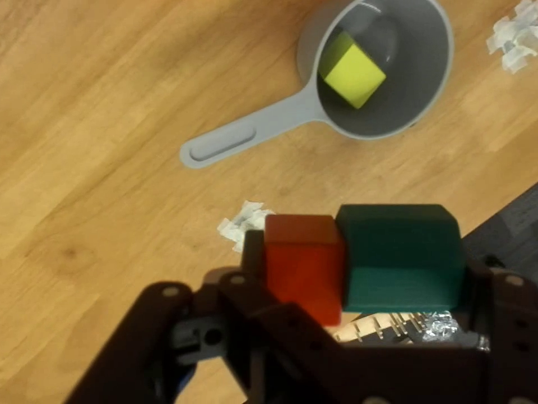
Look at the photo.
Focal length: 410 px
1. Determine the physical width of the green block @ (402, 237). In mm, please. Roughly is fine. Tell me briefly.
My estimate is 39 mm.
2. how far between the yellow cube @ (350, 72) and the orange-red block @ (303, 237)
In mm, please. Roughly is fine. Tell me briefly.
roughly 156 mm
